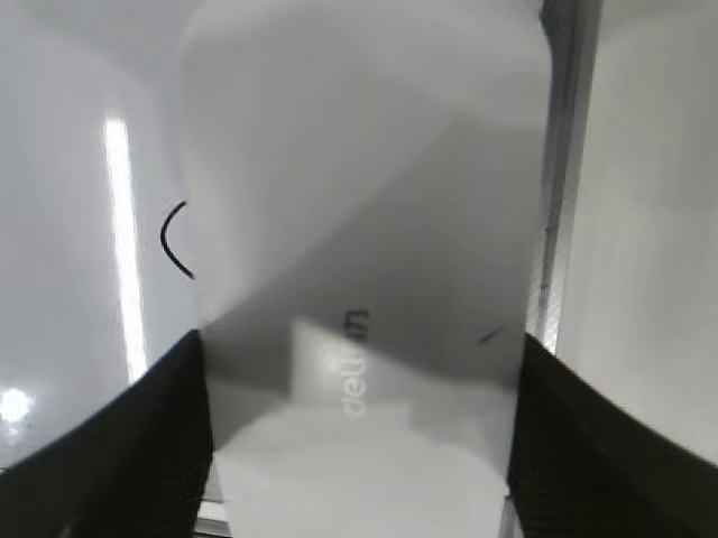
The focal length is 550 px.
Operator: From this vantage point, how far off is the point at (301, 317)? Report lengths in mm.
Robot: 98 mm from the camera.
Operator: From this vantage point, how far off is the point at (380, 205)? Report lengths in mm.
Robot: 91 mm from the camera.
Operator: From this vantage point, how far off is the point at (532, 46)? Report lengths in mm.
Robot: 83 mm from the camera.
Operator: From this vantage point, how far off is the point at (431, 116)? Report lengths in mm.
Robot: 87 mm from the camera.
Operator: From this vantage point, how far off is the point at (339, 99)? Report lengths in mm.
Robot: 88 mm from the camera.
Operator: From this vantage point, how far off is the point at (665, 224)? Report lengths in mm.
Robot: 189 mm from the camera.
